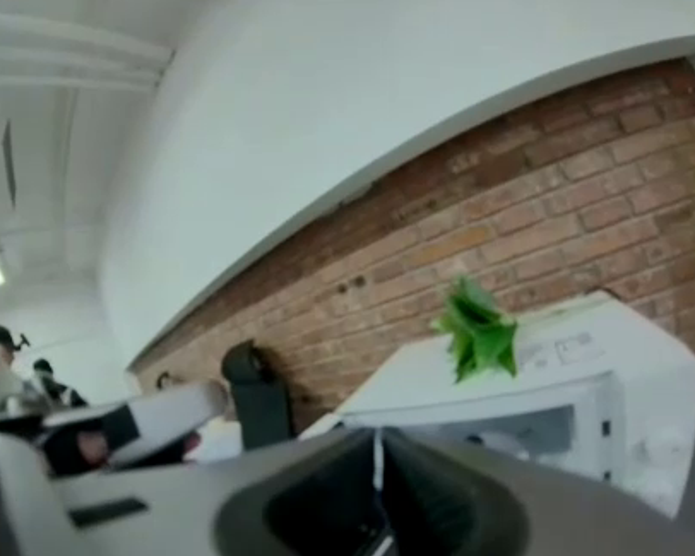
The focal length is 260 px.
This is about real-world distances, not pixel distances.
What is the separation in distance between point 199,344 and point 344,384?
43.29 inches

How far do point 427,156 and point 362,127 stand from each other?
0.571ft

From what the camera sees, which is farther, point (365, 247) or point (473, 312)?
point (365, 247)

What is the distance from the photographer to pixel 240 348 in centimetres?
94.2

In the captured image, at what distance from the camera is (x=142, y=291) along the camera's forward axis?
1.581m

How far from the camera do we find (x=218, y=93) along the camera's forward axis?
0.835 metres

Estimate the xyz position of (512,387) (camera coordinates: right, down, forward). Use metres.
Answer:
(0.169, 0.111, 0.218)

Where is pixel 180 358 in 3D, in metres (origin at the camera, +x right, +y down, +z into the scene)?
(-1.261, 0.571, 1.724)

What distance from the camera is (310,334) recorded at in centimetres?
89.0

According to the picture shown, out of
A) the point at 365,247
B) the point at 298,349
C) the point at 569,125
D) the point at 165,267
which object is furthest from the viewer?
the point at 165,267

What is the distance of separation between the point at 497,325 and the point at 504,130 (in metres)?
0.472

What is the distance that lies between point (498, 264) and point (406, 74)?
0.461 m

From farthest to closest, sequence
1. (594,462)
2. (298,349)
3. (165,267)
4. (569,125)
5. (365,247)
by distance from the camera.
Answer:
1. (165,267)
2. (298,349)
3. (365,247)
4. (569,125)
5. (594,462)

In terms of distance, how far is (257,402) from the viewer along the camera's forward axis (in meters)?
0.924

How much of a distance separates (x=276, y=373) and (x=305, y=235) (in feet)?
1.658

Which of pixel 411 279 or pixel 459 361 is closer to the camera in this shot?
pixel 459 361

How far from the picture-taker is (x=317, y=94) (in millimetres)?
591

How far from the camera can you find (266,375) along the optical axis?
87.6 centimetres

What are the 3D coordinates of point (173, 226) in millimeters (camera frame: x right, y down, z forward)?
(-826, -255, 1127)

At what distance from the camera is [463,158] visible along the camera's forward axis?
54.5 centimetres

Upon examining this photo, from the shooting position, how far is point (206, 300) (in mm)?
1297

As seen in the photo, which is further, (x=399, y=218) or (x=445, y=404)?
(x=399, y=218)

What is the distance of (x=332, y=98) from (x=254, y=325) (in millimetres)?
889
